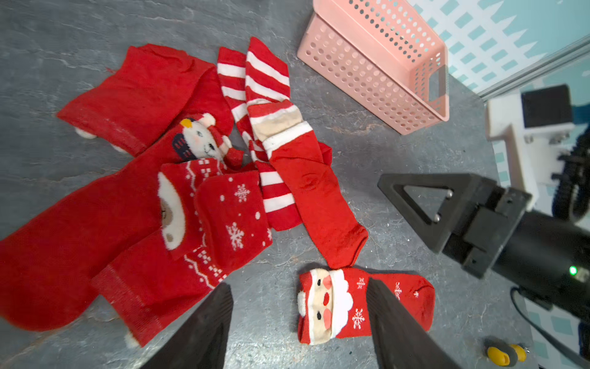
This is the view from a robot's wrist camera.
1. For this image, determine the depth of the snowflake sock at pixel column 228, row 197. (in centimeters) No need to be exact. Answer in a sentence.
Its depth is about 20 centimetres.
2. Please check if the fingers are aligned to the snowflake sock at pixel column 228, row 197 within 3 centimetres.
no
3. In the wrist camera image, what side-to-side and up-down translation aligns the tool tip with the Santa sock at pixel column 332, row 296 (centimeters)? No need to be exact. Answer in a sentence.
Jog 5 centimetres to the right and 16 centimetres down.
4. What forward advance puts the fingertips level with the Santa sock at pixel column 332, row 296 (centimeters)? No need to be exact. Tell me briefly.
11 centimetres from the fingertips.
